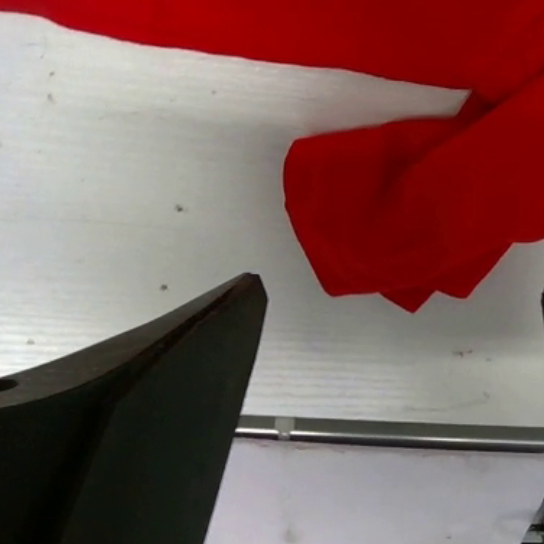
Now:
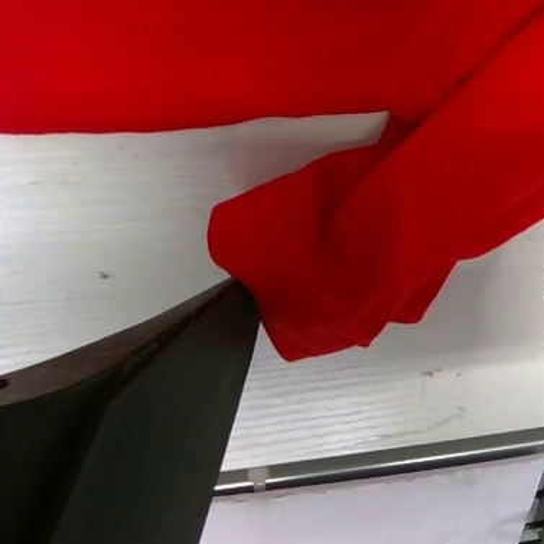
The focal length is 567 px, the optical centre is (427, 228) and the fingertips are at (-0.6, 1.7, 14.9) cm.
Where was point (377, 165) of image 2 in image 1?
[451, 137]
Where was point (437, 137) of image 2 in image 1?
[510, 120]
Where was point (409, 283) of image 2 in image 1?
[458, 256]
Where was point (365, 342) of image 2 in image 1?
[410, 307]
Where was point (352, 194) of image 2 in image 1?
[422, 161]
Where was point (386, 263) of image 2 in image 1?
[441, 232]
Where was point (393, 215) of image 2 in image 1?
[456, 187]
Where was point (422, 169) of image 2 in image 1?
[490, 148]
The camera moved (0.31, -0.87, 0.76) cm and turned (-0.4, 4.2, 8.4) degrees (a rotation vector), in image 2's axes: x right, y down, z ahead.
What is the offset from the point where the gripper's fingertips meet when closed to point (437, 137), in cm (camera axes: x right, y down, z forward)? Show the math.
In image 1: (510, 120)
Lens distortion: small
Without the rotation = (510, 120) rotated by (0.4, -4.2, -8.4) degrees = (451, 109)
Disparity in y = 109 − 137 = -28 px
Pixels from centre = 109 − 228 = -119 px
Depth = (focal length × move down − pixels from centre × move ahead) ÷ disparity = (567 × (-0.87) − (-119) × 0.76) ÷ (-28) = (-493.29 − (-90.44)) ÷ (-28) = -402.85 ÷ (-28) = 14.4 cm
Right of the camera = (x − centre x) × depth ÷ focal length = (437 − 427) × 14.4 ÷ 567 = 0.3 cm
Down from the camera = (y − centre y) × depth ÷ focal length = (137 − 228) × 14.4 ÷ 567 = -2.3 cm
Offset = (right, down, depth) − fingertips = (0.3, -2.3, 14.4) − (-0.6, 1.7, 14.9) = (0.9, -4.0, -0.5) cm
Between the fingers? no
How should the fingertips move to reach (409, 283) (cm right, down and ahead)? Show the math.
In image 1: (458, 256)
Lens distortion: small
Without the rotation = (458, 256) rotated by (0.4, -4.2, -8.4) degrees = (420, 250)
Disparity in y = 250 − 283 = -33 px
Pixels from centre = 250 − 228 = 22 px
Depth = (focal length × move down − pixels from centre × move ahead) ÷ disparity = (567 × (-0.87) − 22 × 0.76) ÷ (-33) = (-493.29 − 16.72) ÷ (-33) = -510.01 ÷ (-33) = 15.5 cm
Right of the camera = (x − centre x) × depth ÷ focal length = (409 − 427) × 15.5 ÷ 567 = -0.5 cm
Down from the camera = (y − centre y) × depth ÷ focal length = (283 − 228) × 15.5 ÷ 567 = 1.5 cm
Offset = (right, down, depth) − fingertips = (-0.5, 1.5, 15.5) − (-0.6, 1.7, 14.9) = (0.1, -0.2, 0.6) cm
Between the fingers? yes
